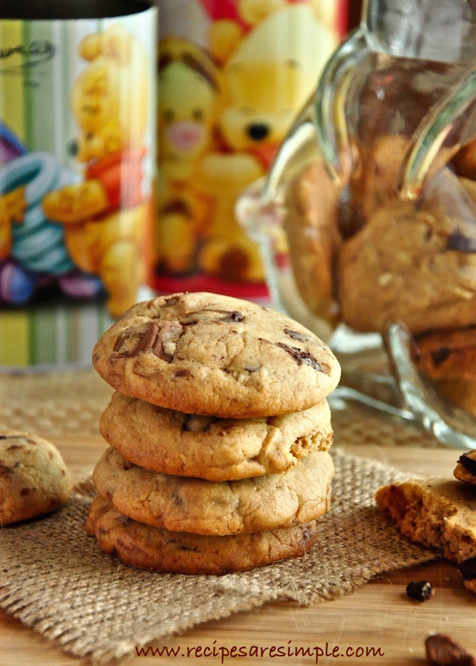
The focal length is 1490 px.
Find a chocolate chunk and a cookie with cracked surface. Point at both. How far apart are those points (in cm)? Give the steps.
Chocolate chunk: at (149, 341), depth ≈ 42.1 cm
Cookie with cracked surface: at (216, 358), depth ≈ 41.4 cm
Offset in the image plane ≈ 2.0 cm
Depth offset = 42.1 − 41.4 = 0.7 cm
Straight-line distance = √(offset in the image plane² + depth offset²) = √(2.0² + 0.7²) = 2.1 cm
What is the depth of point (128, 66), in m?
0.61
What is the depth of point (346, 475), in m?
0.50
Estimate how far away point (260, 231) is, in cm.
60.4
